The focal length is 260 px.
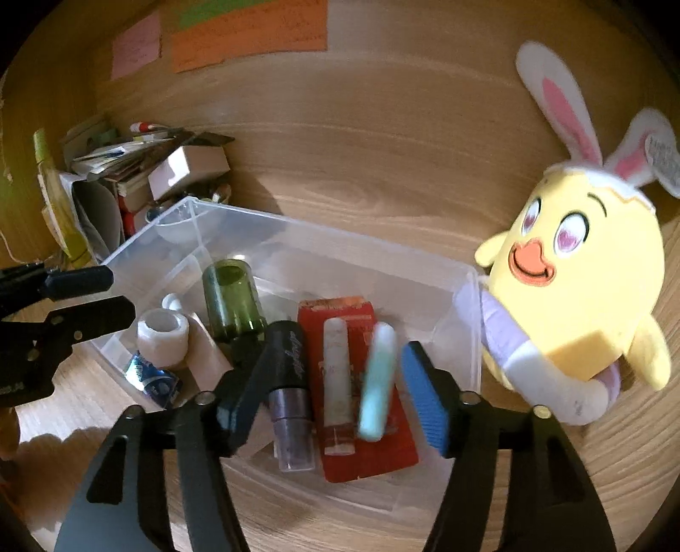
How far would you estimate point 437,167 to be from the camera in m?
0.216

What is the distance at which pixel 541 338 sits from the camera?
0.369 ft

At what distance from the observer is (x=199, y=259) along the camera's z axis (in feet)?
0.808

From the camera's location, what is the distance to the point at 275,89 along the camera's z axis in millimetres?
208

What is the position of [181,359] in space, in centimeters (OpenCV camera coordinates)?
(-10.8, 5.4, 15.6)

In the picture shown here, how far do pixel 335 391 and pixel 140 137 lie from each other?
363 mm

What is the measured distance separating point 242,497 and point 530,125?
357 mm

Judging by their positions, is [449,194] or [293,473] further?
[449,194]

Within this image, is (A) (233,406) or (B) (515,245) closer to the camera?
(A) (233,406)

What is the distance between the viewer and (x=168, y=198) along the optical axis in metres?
0.247

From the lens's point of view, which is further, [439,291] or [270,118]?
[270,118]

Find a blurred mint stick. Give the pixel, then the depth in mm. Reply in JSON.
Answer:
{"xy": [378, 382], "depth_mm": 140}

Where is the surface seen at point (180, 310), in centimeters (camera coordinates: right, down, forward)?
(-12.2, 2.2, 18.1)

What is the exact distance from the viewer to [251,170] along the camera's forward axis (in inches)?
11.04

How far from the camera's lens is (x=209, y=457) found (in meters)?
0.050

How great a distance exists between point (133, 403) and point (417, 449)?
0.210 meters

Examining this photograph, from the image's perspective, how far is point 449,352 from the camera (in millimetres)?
164

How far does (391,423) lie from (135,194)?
1.124 ft
